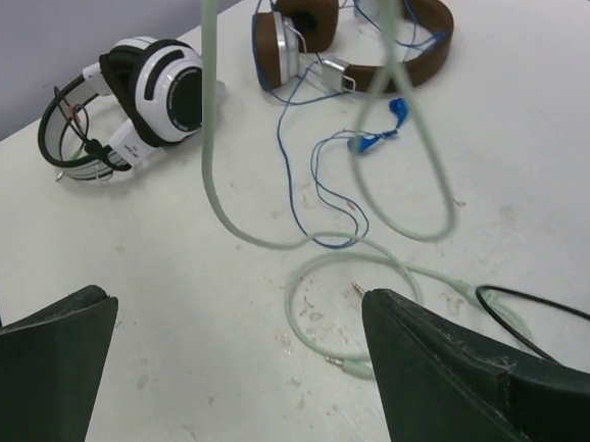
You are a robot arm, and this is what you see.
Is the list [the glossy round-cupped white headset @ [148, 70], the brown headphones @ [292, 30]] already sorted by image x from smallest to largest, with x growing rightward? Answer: Yes.
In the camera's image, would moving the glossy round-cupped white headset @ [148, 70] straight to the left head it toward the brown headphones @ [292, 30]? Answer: No.
